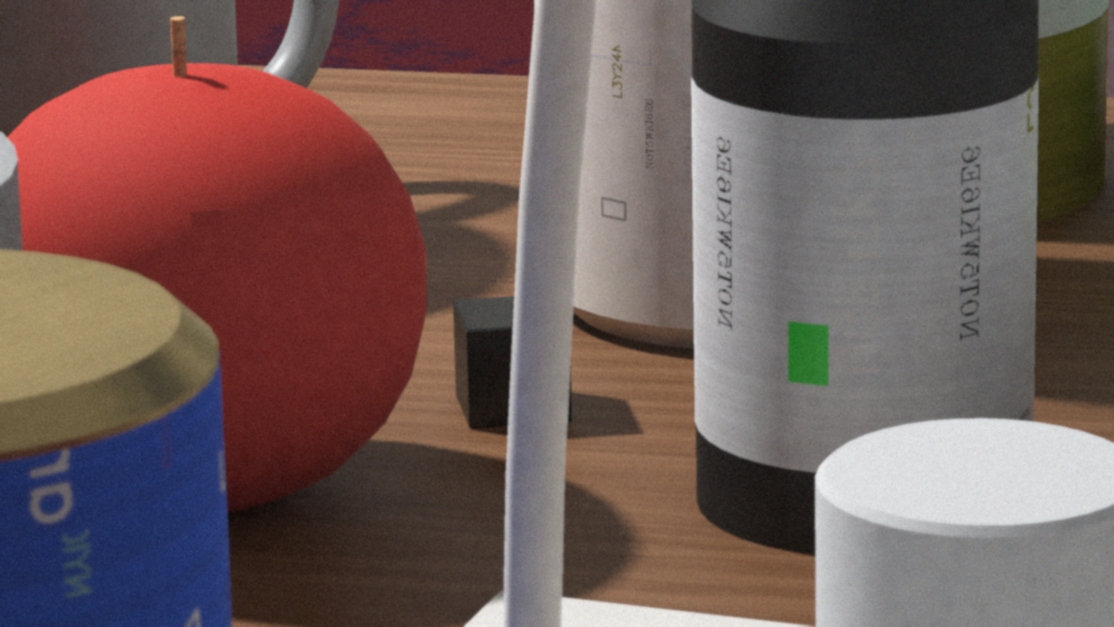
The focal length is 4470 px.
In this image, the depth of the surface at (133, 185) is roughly 29 in.
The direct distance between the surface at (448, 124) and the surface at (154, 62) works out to 6 in.
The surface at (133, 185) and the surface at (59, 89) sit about 6 in from each other.
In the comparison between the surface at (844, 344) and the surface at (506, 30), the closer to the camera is the surface at (844, 344).
